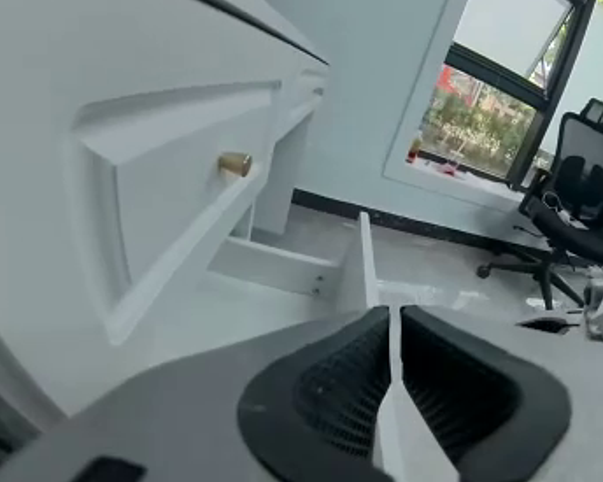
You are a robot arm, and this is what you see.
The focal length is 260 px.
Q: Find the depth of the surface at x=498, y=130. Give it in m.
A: 1.325
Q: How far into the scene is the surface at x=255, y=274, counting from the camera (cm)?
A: 51.2
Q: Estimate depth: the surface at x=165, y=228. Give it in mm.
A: 179
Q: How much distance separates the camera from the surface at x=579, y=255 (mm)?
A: 783
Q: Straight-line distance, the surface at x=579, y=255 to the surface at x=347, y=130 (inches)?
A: 50.5
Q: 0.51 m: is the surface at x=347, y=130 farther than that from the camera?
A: Yes
